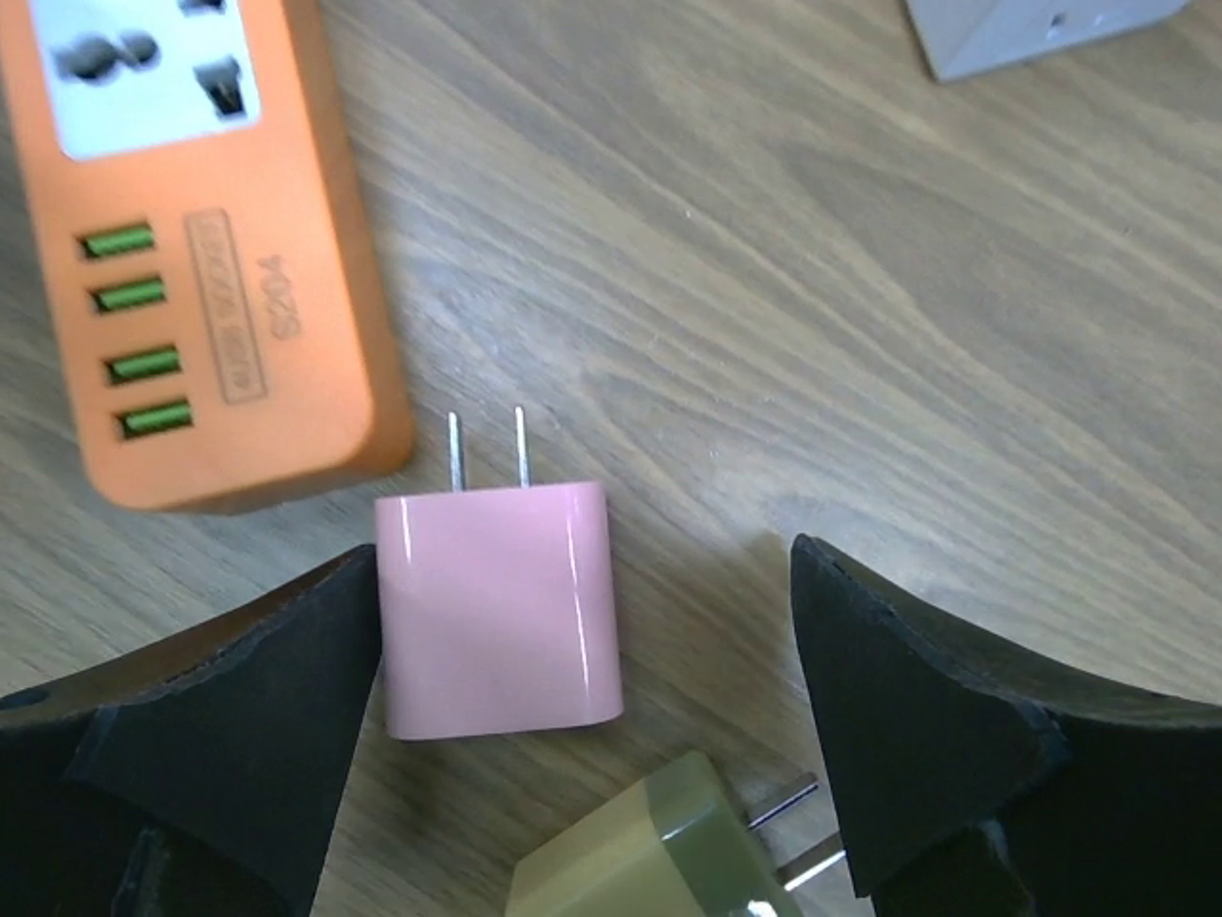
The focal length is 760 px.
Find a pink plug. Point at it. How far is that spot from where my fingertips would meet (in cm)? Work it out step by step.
Where the fingertips would meet: at (588, 562), depth ≈ 14.9 cm
Pink plug: at (499, 597), depth ≈ 12.7 cm
Ahead = object depth − fingertip depth = 12.7 − 14.9 = -2.2 cm
Right of the fingertips ≈ -1.4 cm
Down from the fingertips ≈ 0.3 cm
Total distance = √(ahead² + right² + down²) = √((-2.2)² + (-1.4)² + 0.3²) = 2.6 cm
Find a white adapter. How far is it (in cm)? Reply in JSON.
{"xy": [969, 37], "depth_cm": 15.0}
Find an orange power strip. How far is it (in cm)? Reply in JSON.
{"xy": [231, 354], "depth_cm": 12.3}
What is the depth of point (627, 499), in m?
0.156
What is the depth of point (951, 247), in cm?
16.4
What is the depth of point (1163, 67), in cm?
17.0
